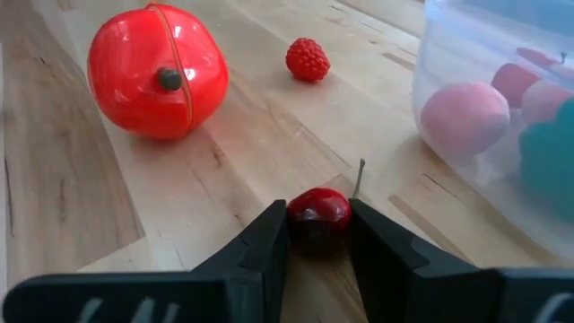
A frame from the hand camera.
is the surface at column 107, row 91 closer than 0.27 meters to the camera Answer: Yes
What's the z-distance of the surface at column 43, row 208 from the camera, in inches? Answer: It's about 4.7 inches away.
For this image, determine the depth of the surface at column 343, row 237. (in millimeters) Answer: About 100 millimeters from the camera.
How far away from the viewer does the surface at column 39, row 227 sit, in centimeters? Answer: It's about 11.3 centimeters away.
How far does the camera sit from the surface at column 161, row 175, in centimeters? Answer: I'd estimate 13.1 centimeters.
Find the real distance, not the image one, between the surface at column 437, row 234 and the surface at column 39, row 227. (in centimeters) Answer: Around 15.4 centimeters.
